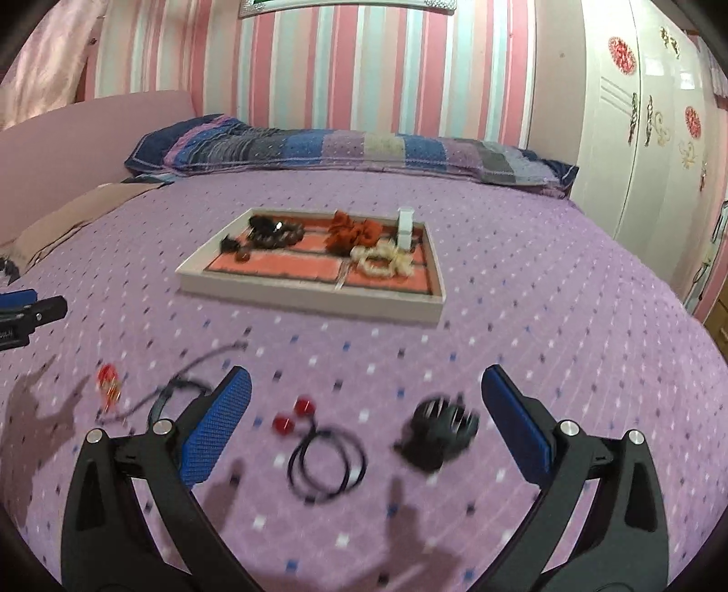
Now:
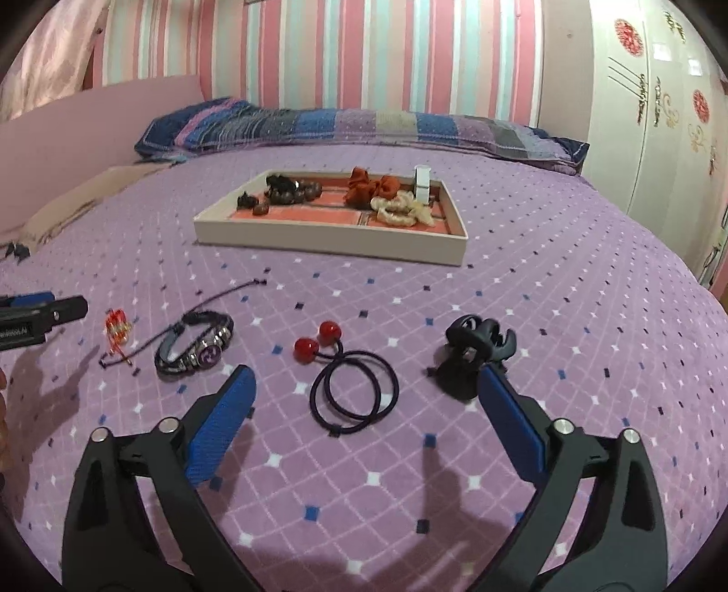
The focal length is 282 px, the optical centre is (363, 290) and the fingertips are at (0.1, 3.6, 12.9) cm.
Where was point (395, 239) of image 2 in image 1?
[372, 302]
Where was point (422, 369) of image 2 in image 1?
[389, 444]
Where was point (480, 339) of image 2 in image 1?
[442, 426]
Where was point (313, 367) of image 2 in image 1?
[290, 440]
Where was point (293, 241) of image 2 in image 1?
[273, 298]
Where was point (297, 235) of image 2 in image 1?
[276, 293]
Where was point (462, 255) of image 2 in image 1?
[439, 314]
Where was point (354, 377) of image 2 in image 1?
[326, 454]
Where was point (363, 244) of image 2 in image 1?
[341, 305]
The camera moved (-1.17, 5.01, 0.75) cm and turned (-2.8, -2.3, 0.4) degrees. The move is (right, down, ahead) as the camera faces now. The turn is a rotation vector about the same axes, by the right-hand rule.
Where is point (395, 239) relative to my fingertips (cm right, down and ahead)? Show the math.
Same point in image 1: (372, 302)
Lens distortion: small
With the camera's turn undone = (372, 302) rotated by (2.8, 2.3, -0.4) degrees = (383, 288)
Parallax in y = 288 - 239 = 49 px
Pixels from centre = 288 - 290 = -2 px
Depth = (focal length * move down - pixels from centre * move ahead) / parallax = (282 * 5.01 - (-2) * 0.75) / 49 = (1412.82 - (-1.5)) / 49 = 1414.32 / 49 = 28.9 cm
Right of the camera = (x - centre x) * depth / focal length = (395 - 363) * 28.9 / 282 = 3.3 cm
Down from the camera = (y - centre y) * depth / focal length = (239 - 290) * 28.9 / 282 = -5.2 cm
Offset = (right, down, depth) - fingertips = (3.3, -5.2, 28.9) - (0.1, 3.6, 12.9) = (3.2, -8.8, 16.0) cm
Is that point where the fingertips would close? no
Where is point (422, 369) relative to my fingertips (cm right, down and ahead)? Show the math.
Same point in image 1: (389, 444)
Lens distortion: too large to triangulate
Depth by eye ≈ 18.1 cm
Right of the camera ≈ 3.9 cm
Down from the camera ≈ 5.3 cm
Offset = (right, down, depth) - fingertips = (3.9, 5.3, 18.1) - (0.1, 3.6, 12.9) = (3.8, 1.7, 5.2) cm
Is that point where the fingertips would close? no
